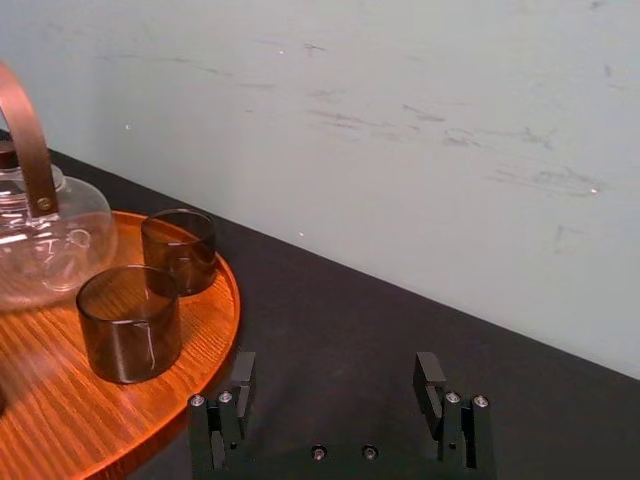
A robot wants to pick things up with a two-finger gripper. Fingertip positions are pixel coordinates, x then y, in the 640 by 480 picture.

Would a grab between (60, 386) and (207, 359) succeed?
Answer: No

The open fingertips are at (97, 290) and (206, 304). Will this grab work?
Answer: No

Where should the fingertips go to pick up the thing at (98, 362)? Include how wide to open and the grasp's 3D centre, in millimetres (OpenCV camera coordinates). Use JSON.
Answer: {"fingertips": [[64, 334], [193, 313]], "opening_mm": 86, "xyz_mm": [-139, 57, 288]}

